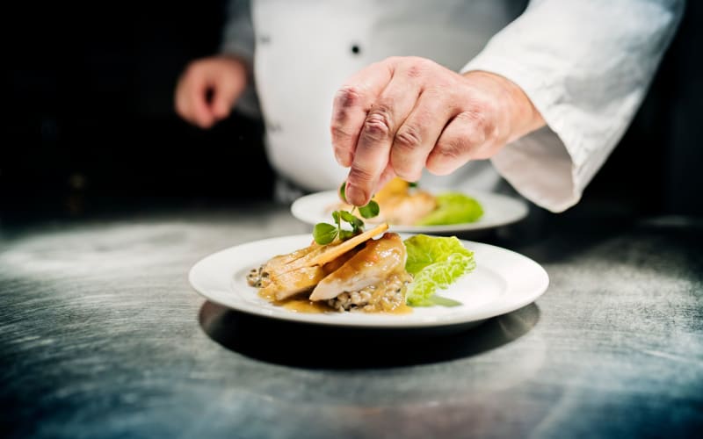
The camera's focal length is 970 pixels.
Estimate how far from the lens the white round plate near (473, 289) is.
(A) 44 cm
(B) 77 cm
B
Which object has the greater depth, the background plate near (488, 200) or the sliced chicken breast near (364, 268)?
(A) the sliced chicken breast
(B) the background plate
B
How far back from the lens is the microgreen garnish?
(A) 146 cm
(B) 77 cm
B
